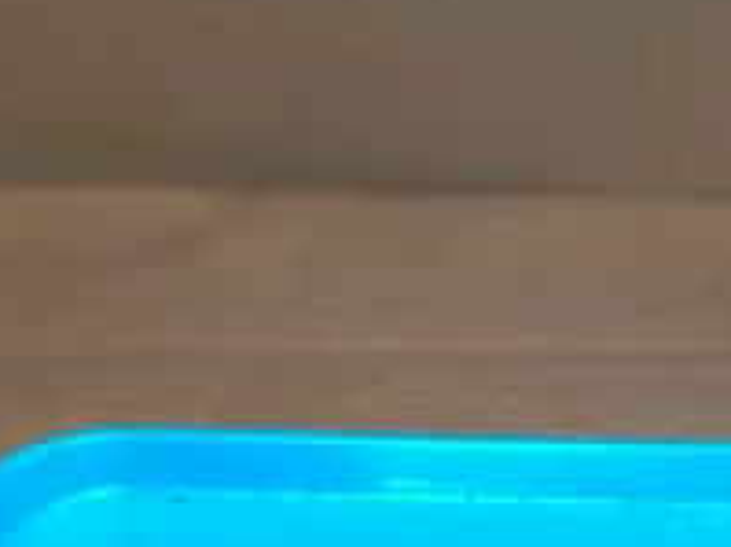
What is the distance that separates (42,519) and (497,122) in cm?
33.1

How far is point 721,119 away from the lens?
613 millimetres

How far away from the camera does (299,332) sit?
1.603 ft

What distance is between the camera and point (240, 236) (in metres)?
0.567

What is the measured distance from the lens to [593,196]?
2.026ft

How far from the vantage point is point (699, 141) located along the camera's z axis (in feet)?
2.033

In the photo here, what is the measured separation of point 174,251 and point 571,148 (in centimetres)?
21.2

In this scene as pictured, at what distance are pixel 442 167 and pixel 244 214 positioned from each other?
10.9cm

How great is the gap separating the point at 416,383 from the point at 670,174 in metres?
0.241

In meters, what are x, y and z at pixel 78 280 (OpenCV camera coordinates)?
(-0.124, 0.004, 0.525)

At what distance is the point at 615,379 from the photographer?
45.8 centimetres

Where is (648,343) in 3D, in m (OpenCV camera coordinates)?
(0.116, 0.029, 0.485)

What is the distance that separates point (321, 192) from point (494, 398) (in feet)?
0.663

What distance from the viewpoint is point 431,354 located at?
473 millimetres

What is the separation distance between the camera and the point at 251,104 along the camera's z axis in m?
0.609

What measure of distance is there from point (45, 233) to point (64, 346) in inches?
4.31

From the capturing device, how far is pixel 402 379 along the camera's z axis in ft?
1.494

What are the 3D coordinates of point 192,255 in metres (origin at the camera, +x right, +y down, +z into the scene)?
(-0.078, -0.008, 0.550)
